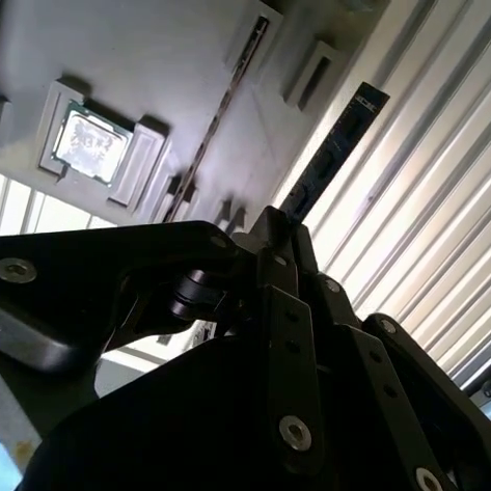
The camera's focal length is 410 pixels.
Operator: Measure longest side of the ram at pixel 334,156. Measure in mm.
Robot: 52 millimetres or so.
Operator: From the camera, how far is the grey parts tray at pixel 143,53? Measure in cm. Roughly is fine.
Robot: I'd estimate 22 centimetres.
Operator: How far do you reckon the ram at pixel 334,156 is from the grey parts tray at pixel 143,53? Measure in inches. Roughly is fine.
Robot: My estimate is 6 inches.
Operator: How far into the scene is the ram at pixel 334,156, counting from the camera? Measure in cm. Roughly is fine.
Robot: It's about 14 centimetres away.
